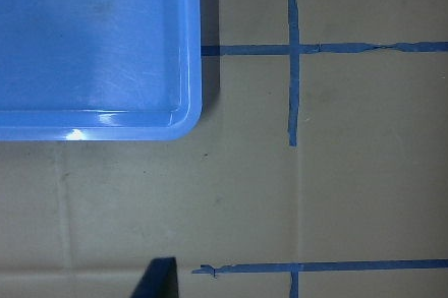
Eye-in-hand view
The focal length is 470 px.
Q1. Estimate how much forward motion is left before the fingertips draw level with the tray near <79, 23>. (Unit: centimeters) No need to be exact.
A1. approx. 32 centimeters

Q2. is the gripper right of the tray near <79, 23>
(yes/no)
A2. yes

